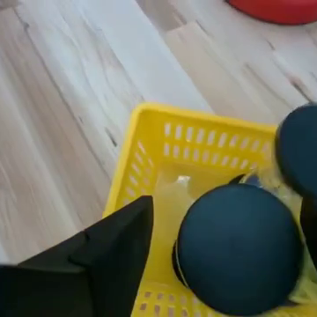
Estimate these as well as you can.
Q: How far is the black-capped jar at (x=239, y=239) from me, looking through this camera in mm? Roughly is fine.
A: 100
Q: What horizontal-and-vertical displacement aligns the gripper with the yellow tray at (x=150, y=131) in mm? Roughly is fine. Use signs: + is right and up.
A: [-42, 10]
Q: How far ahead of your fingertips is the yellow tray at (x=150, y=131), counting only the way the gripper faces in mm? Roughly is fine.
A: 76
